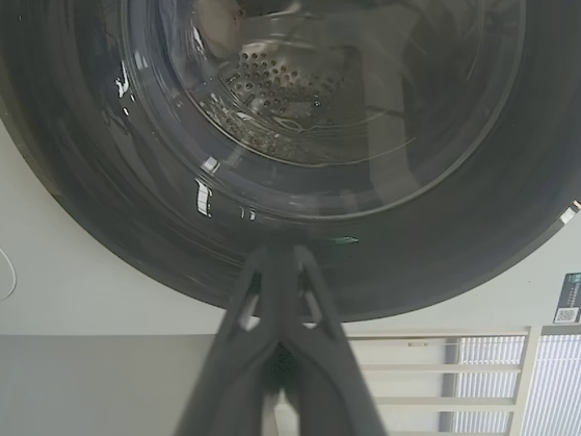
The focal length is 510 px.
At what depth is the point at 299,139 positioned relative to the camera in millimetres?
431

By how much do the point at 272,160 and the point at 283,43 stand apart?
0.332 ft

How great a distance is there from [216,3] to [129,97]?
9.9 centimetres

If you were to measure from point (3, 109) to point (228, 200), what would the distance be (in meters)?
0.18

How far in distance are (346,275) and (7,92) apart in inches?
11.79

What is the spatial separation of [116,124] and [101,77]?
0.04 m

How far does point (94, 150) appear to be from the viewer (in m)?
0.39

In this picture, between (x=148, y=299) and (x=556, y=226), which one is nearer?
(x=556, y=226)

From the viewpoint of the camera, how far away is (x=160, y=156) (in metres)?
0.41

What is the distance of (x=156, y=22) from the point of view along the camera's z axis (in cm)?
37.2

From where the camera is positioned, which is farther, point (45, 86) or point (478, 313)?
point (478, 313)

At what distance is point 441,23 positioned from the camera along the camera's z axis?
0.36 meters

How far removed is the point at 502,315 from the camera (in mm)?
493

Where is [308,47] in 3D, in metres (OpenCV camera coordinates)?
(0.014, -0.134, 0.391)

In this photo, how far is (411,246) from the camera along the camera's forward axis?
0.42 metres

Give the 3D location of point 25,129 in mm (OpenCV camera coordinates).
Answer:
(-197, -65, 371)

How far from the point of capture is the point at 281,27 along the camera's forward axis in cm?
38.6

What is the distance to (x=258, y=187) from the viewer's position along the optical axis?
0.45 metres

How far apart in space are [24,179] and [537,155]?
42.6cm

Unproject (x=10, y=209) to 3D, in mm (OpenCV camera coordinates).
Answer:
(-259, -8, 471)
